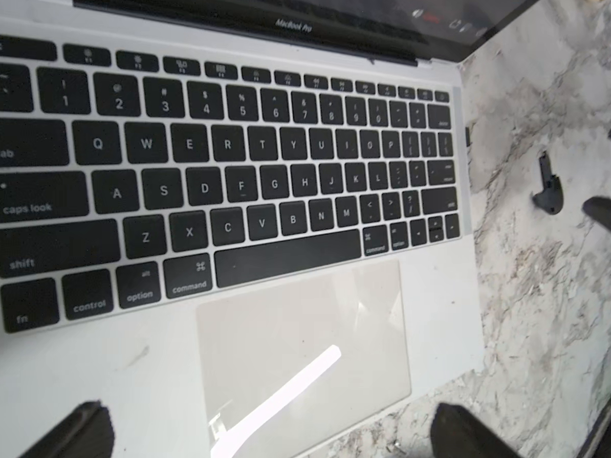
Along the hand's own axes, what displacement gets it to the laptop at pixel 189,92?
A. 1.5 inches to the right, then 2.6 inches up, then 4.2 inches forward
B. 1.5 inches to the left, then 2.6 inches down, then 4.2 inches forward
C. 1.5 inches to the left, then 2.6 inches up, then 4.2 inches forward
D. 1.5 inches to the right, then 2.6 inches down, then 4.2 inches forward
C
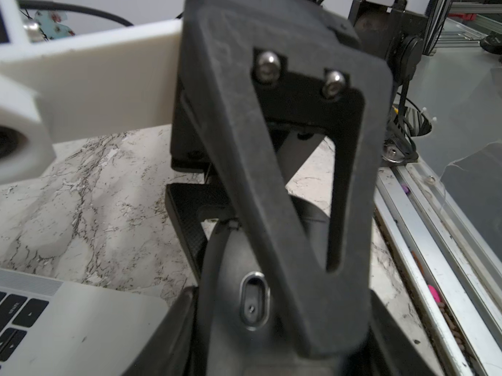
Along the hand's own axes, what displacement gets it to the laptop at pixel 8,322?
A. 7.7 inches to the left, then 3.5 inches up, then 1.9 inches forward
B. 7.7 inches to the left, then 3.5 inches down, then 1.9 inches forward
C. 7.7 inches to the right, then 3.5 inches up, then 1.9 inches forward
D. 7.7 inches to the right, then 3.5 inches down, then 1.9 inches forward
B
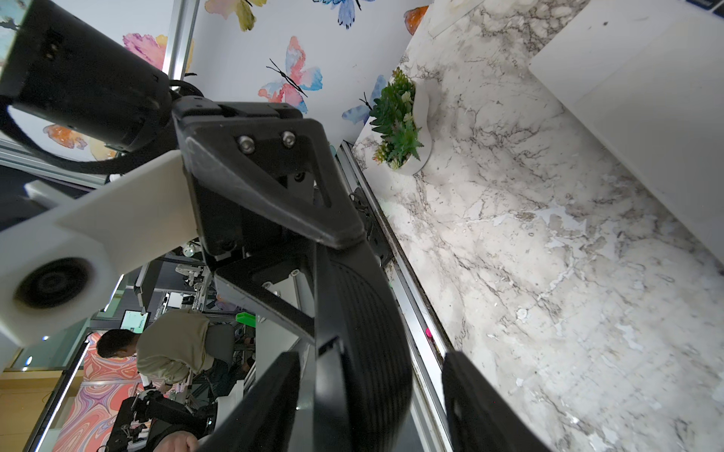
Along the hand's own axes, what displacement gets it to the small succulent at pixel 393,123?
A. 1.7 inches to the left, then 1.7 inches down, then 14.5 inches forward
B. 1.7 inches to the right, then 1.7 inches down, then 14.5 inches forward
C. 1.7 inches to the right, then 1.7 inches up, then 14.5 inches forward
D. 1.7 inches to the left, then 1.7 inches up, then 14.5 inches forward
C
